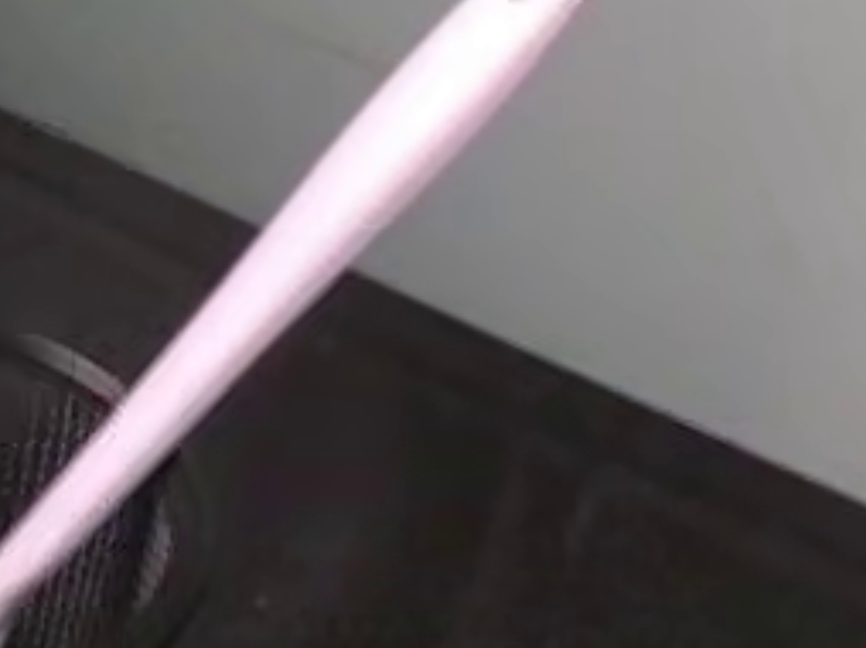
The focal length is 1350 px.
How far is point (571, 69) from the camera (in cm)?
72.9
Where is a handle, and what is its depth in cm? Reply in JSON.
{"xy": [482, 52], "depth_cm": 17.5}
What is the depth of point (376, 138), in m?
0.174
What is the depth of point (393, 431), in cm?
38.2
